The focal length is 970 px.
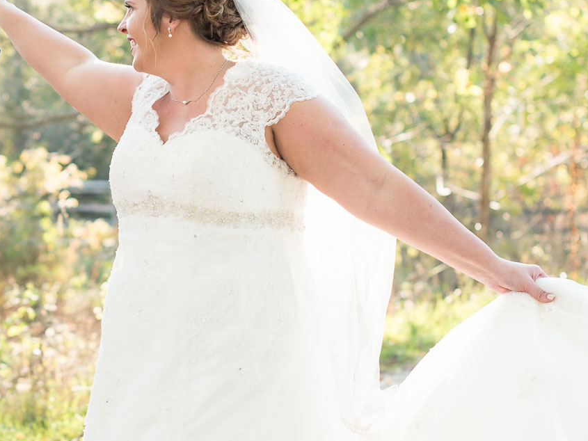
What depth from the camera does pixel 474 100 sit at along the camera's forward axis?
15391mm

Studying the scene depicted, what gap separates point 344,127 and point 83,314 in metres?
7.69

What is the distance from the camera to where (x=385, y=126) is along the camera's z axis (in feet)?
57.0

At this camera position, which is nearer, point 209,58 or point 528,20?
point 209,58

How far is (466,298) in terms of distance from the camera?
34.8 ft

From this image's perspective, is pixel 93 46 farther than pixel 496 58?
Yes

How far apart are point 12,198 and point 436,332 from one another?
4.57m

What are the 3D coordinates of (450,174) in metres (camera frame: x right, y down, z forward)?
(2.83, -0.84, 18.16)

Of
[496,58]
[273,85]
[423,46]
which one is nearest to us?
[273,85]

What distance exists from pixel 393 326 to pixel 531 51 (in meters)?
7.04

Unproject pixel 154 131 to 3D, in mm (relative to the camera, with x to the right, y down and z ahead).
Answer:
(-376, -238, 2587)

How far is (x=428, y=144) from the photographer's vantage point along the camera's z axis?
18.3 m

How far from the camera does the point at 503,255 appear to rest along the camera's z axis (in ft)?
50.9

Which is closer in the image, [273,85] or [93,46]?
[273,85]

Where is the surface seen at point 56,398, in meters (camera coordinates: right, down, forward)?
(-1.51, 1.14, 6.07)

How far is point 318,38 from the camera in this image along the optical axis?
10088mm

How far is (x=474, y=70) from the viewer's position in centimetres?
1346

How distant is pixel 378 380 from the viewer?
8.89 ft

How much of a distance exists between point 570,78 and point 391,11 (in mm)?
2709

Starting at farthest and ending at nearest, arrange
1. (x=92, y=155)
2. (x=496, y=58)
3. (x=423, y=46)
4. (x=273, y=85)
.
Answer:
(x=92, y=155)
(x=423, y=46)
(x=496, y=58)
(x=273, y=85)

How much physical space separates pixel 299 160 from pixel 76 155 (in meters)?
16.7

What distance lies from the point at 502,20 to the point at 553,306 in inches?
294

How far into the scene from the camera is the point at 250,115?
8.15 ft
